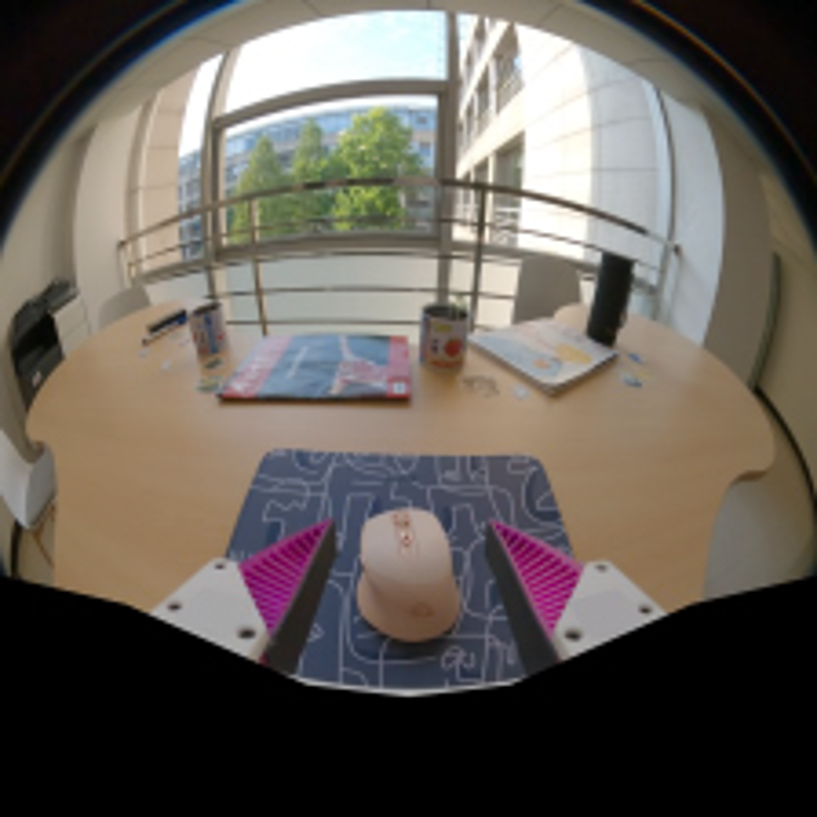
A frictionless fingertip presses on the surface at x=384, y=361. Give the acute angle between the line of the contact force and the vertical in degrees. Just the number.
1

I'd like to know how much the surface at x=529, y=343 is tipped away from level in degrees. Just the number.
0

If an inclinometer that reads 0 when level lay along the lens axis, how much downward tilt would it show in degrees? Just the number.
37

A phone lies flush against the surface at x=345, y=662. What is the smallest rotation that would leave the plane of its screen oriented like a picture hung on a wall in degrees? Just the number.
89

